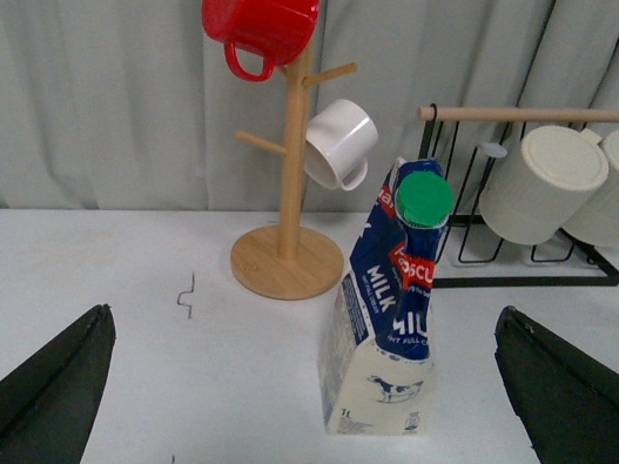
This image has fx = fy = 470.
If this photo were flipped left-to-right, would the wooden mug tree appear to the right or left of the green cap at (424, 199)?
Answer:
right
If the wrist camera were aimed at the green cap at (424, 199), which way should it pan to aim at the wooden mug tree, left or right?
Answer:
left
To grab the white cup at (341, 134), should the gripper head left or right in the camera's view?
Answer:
right
If the green cap at (424, 199) were perfectly sharp in this shot, would any blur on the white cup come from it being in front of the focus or behind the focus?
Answer:
behind the focus
Moving straight at a fixed speed, which of the green cap at (424, 199) or the wooden mug tree would take the camera fewer seconds to touch?
Answer:
the green cap
